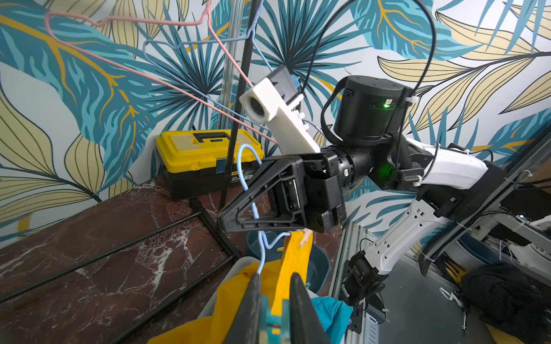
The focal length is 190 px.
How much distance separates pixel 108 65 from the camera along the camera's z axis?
48.4 centimetres

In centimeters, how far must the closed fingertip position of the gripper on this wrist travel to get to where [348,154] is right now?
16.9

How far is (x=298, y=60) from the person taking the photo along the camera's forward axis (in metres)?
0.709

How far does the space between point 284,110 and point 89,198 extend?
27.36 inches

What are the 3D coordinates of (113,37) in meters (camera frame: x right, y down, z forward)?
(-0.394, -0.307, 0.470)

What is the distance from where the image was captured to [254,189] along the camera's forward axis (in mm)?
176

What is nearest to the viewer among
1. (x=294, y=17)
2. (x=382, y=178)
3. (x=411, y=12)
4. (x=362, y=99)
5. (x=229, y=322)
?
(x=362, y=99)

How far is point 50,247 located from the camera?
1.497 feet

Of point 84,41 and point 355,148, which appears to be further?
point 84,41

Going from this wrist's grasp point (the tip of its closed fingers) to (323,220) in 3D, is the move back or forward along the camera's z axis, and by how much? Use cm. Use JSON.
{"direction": "forward", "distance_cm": 7.9}

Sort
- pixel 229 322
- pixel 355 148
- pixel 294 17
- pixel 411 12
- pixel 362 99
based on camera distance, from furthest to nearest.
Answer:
pixel 294 17, pixel 411 12, pixel 229 322, pixel 355 148, pixel 362 99

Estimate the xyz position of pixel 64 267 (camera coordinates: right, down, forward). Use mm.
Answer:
(-474, 203, 432)

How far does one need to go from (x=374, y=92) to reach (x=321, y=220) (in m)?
0.131

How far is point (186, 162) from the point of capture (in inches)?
23.23

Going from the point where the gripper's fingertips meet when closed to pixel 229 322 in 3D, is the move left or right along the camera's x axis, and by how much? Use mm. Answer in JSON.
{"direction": "left", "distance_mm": 71}

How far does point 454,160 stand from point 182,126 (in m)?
0.820

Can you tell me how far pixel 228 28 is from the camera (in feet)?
2.484

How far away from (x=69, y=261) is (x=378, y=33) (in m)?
0.988

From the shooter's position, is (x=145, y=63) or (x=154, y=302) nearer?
(x=154, y=302)

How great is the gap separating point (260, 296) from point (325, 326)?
1.332ft

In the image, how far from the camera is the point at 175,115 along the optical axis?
0.719 metres

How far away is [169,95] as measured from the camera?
0.663m

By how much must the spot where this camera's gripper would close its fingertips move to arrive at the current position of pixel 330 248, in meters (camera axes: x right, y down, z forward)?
(0.202, 0.214, 0.609)

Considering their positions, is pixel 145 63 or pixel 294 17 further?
pixel 294 17

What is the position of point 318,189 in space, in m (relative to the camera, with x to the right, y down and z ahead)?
(0.040, 0.015, 0.178)

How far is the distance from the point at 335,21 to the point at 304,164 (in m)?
0.637

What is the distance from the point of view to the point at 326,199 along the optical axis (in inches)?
6.87
